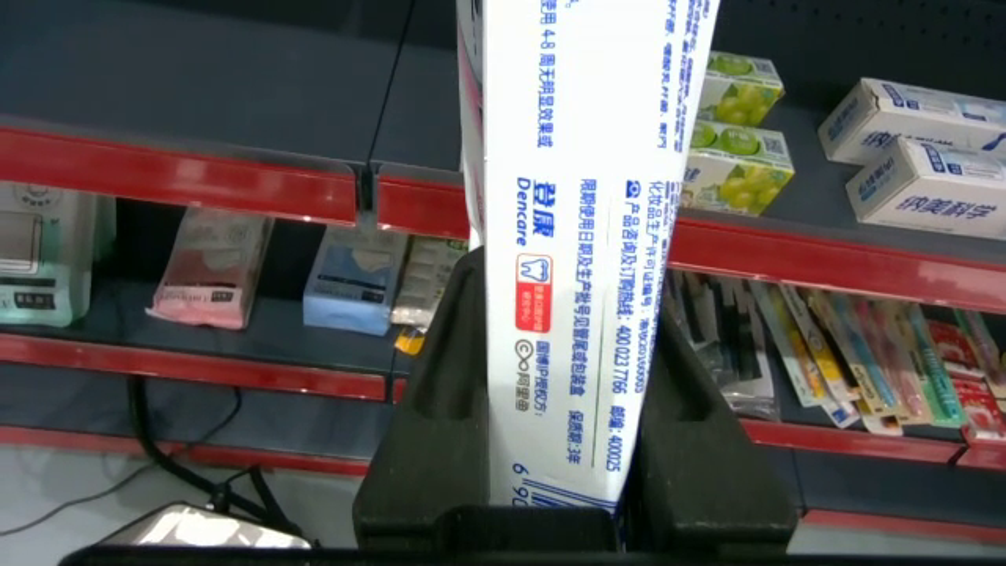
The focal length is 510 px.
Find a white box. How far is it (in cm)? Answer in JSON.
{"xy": [931, 187], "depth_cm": 34.9}
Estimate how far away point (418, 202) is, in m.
0.358
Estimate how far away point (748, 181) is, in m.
0.340
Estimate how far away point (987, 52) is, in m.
0.524
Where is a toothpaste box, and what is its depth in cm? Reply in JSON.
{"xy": [742, 87], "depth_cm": 38.0}
